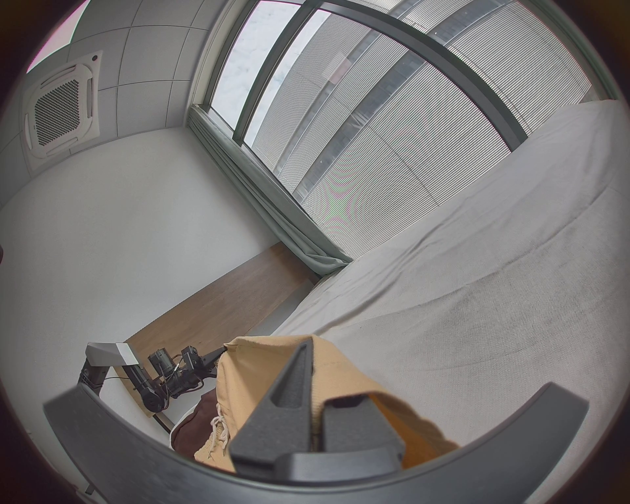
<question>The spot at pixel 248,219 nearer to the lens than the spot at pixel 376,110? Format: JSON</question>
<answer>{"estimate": false}</answer>
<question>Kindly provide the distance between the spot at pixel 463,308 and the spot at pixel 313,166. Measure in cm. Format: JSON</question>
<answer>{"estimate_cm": 119.6}</answer>
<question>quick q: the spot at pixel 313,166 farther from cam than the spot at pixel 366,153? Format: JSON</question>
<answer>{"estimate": true}</answer>
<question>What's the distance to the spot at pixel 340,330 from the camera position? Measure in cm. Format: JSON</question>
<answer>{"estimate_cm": 44.5}</answer>
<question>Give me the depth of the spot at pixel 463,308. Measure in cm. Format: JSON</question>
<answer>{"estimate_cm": 19.9}</answer>
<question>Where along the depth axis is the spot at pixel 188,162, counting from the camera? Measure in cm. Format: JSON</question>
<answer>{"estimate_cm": 130.0}</answer>
